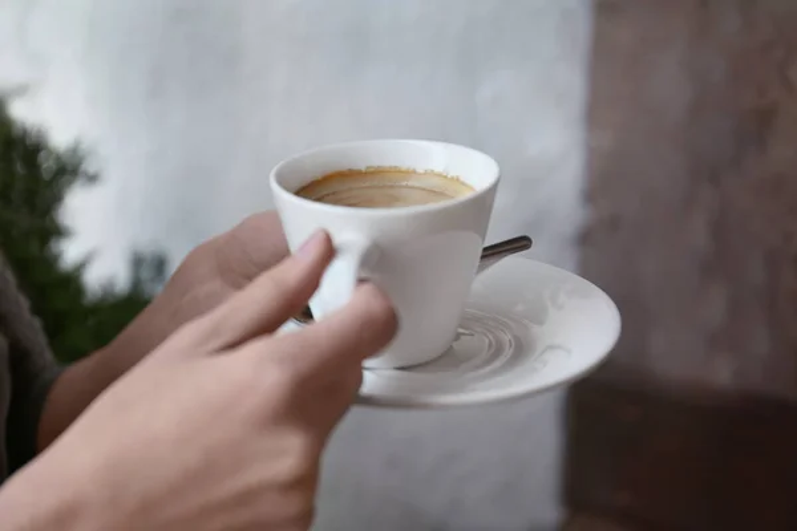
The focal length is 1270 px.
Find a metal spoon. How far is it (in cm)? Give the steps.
Location: (482, 263)
Edge pixels: (294, 319), (533, 242)
Apparent span = sqrt((533 - 294)**2 + (319 - 242)**2) = 251 px
Physical span ~ 10.9 cm
Distance from the camera = focal length * physical span / apparent span = 1270 * 10.9 / 251 = 55.2 cm
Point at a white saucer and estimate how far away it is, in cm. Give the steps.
Location: (508, 341)
Edge pixels: (359, 402), (609, 299)
Apparent span = sqrt((609 - 359)**2 + (402 - 299)**2) = 270 px
Physical span ~ 10.9 cm
Distance from the camera = focal length * physical span / apparent span = 1270 * 10.9 / 270 = 51.3 cm
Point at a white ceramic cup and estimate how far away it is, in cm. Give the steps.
Location: (395, 238)
Edge pixels: (323, 148), (458, 323)
Apparent span = sqrt((458 - 323)**2 + (323 - 148)**2) = 221 px
Physical span ~ 8.6 cm
Distance from the camera = focal length * physical span / apparent span = 1270 * 8.6 / 221 = 49.4 cm
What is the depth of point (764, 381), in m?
0.672
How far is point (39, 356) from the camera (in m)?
0.650
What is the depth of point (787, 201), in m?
0.641
